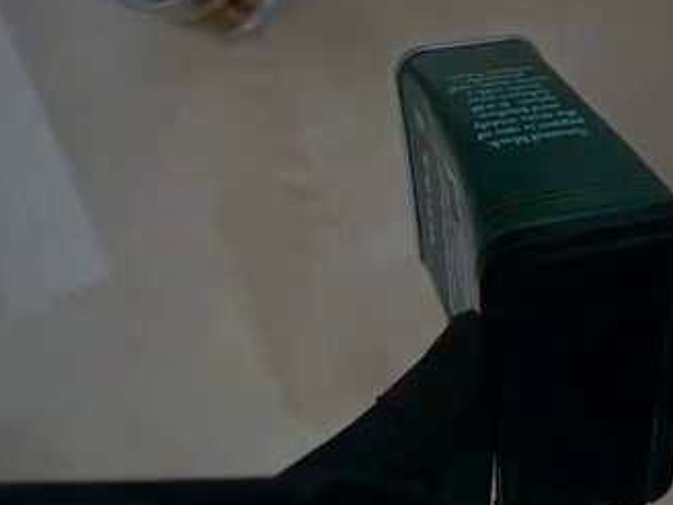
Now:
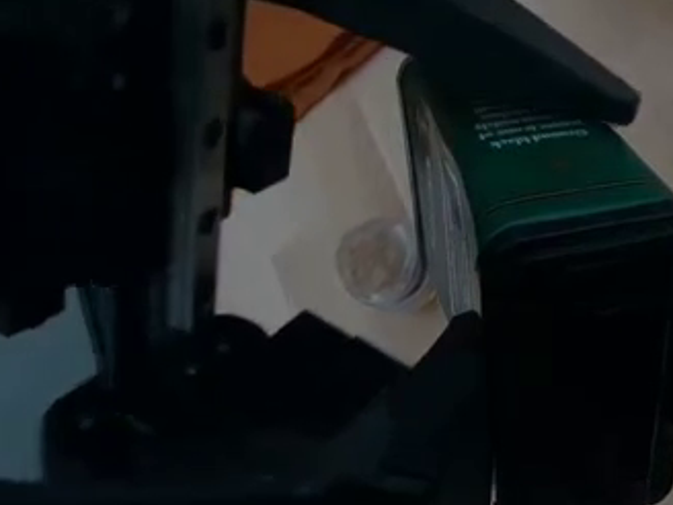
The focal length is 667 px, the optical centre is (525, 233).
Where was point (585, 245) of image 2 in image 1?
moved
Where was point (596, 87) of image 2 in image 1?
moved
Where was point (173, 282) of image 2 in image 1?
moved
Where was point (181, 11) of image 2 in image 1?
moved
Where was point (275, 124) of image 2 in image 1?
out of view
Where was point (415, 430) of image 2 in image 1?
on the gripper
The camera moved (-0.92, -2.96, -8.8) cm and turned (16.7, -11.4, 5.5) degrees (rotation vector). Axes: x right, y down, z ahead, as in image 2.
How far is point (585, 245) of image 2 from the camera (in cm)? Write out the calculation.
In image 1: it moved, so can't triangulate
Depth ≈ 8.3 cm
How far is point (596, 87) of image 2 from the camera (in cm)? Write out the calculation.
In image 1: it moved, so can't triangulate
Depth ≈ 10.7 cm
